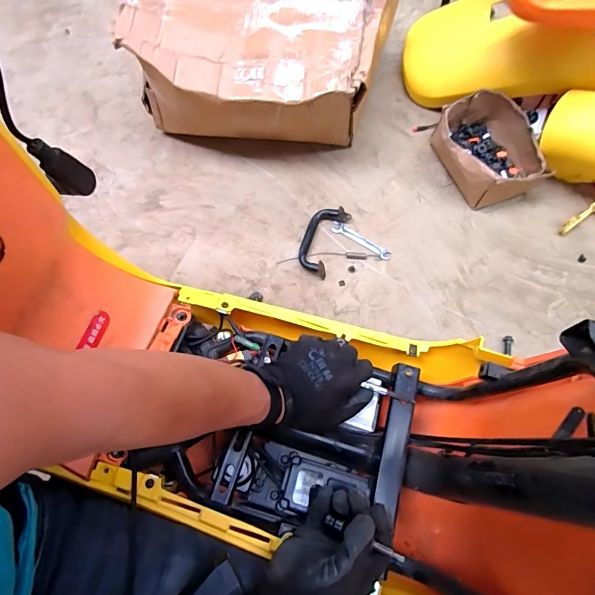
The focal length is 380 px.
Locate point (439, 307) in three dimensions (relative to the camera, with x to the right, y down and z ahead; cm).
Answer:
(27.5, 1.9, 73.7)

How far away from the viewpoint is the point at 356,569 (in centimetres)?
32.6

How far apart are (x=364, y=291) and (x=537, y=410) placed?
40.2cm

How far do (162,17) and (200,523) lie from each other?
30.98 inches

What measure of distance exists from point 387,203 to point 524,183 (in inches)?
9.96

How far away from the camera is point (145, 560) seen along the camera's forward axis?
354 millimetres

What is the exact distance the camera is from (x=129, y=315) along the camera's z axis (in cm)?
43.9

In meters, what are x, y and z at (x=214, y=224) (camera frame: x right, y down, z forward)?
(-0.173, -0.151, 0.793)

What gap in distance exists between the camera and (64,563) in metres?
0.341

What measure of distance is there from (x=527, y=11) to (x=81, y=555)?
3.062ft

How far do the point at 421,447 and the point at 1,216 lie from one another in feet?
1.539

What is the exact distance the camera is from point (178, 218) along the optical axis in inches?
31.44

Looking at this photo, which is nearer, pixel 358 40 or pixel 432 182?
pixel 358 40

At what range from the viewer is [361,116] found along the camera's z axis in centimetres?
84.7

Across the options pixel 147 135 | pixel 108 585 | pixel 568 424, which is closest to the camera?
pixel 568 424

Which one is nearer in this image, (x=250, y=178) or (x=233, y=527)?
(x=233, y=527)

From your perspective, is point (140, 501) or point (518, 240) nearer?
point (140, 501)

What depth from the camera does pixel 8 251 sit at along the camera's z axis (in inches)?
10.41

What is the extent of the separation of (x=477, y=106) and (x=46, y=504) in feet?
3.131

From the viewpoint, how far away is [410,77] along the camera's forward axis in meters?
0.830

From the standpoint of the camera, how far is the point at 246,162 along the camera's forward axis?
0.834 m

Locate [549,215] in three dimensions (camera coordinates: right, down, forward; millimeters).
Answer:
(513, -166, 774)

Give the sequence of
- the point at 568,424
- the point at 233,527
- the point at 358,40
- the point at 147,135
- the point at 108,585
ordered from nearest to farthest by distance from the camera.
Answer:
the point at 568,424 → the point at 108,585 → the point at 233,527 → the point at 358,40 → the point at 147,135
